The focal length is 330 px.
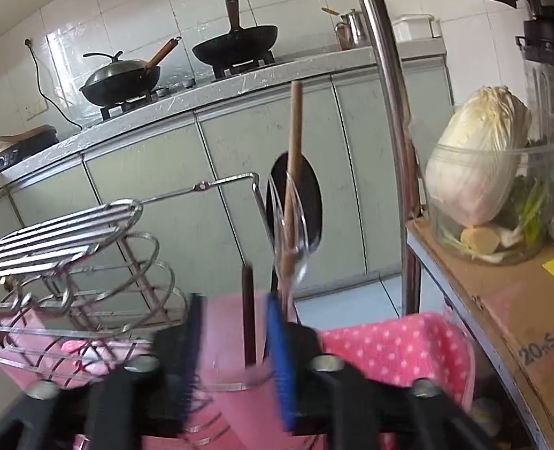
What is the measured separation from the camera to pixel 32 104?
4.208ft

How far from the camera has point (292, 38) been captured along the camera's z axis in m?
1.272

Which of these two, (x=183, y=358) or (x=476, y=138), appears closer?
(x=183, y=358)

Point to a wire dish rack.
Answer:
[60, 270]

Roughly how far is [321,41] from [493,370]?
4.529 ft

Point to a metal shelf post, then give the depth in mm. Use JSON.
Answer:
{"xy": [387, 77], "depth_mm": 417}

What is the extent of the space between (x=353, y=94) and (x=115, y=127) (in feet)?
2.278

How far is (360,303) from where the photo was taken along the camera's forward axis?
3.583 feet

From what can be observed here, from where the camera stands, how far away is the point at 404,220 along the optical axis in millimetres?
509

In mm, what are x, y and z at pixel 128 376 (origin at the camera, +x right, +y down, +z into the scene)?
(-35, 38, 69)

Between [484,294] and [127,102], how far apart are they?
1.266m

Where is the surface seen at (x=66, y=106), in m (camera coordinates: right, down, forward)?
(-1.025, -0.591, 1.313)

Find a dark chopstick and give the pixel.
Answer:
(248,318)

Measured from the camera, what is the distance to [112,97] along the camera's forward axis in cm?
103.0

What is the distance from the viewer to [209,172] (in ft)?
3.082

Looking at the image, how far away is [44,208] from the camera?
95.2cm

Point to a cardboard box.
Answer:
(553, 346)

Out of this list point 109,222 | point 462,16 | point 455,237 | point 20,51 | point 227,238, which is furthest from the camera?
point 20,51

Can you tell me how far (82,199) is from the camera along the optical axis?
3.107ft

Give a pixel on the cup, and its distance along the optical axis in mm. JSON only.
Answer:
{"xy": [232, 346], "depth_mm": 156}

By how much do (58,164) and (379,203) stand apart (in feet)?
3.435

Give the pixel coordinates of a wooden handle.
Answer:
(292,185)

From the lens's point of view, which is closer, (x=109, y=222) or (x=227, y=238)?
(x=109, y=222)
